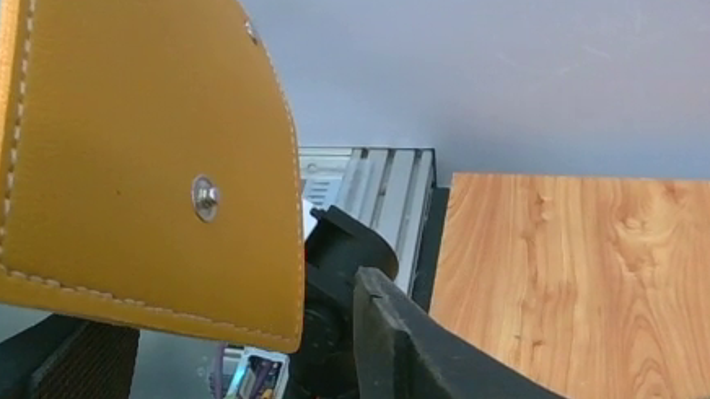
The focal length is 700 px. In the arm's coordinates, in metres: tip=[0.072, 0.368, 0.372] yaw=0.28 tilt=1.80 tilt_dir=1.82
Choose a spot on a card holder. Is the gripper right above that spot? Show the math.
Card holder: pixel (135, 225)
Spot straight below the gripper: below the image
Gap right in the image ≈ -0.010 m
Gap up in the image ≈ -0.025 m (as if seen from straight overhead; perspective puts the point's pixel above the landing spot)
Image right, in the arm's axes = (cos(yaw), sin(yaw)) = (cos(0.28), sin(0.28)) = (0.961, 0.276)
Image up, in the arm's axes = (-sin(yaw), cos(yaw)) = (-0.276, 0.961)
Move = gap right × image right + gap up × image up = -0.010 × (0.961, 0.276) + (-0.025) × (-0.276, 0.961) = (-0.003, -0.027) m
New position = tip + move = (0.072, 0.368) + (-0.003, -0.027) = (0.069, 0.341) m
Length of the move = √((-0.003)² + (-0.027)²) = 0.027 m
Lined up (within 0.02 m)? 0.027 ≥ 0.02, so no
